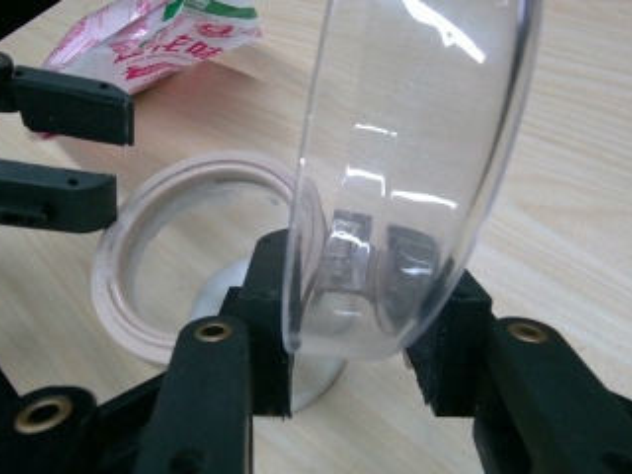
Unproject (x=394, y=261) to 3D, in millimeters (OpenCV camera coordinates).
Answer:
(13, 4, 70)

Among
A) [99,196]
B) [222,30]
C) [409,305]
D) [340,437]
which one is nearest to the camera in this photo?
[409,305]

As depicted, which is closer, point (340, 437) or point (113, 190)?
point (113, 190)

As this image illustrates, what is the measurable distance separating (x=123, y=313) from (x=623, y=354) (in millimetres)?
201

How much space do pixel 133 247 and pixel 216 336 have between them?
3.95 inches

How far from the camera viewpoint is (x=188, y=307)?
0.758ft

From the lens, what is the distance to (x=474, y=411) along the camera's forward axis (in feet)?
0.257

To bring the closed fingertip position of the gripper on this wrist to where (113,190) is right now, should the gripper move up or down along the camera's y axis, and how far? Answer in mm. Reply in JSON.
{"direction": "up", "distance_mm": 22}

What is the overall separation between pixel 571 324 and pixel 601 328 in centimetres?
1.2

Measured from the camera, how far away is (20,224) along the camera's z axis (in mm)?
130

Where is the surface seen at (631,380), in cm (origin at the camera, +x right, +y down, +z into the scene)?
(13.2, 6.0, 18.0)

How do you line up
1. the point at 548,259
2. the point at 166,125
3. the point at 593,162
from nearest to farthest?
the point at 548,259
the point at 593,162
the point at 166,125

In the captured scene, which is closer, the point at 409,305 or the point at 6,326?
the point at 409,305

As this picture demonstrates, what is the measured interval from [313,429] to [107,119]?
0.501 ft

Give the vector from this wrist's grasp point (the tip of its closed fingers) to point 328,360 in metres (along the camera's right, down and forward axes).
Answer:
(-0.001, 0.051, 0.086)

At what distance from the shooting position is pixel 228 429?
5.0 centimetres

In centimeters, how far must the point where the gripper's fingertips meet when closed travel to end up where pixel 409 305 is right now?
4.3

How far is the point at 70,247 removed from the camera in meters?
0.267

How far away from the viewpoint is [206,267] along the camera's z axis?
24.2 cm

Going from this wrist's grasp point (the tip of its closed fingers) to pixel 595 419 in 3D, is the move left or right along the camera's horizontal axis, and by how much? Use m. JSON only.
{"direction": "right", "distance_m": 0.026}

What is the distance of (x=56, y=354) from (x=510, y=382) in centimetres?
24.1

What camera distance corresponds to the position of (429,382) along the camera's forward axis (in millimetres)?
81

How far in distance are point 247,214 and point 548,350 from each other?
20.8cm

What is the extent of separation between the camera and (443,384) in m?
0.078

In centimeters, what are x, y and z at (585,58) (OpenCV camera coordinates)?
(17.6, -11.7, 28.1)

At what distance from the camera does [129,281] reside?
148mm

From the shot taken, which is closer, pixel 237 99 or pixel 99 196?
pixel 99 196
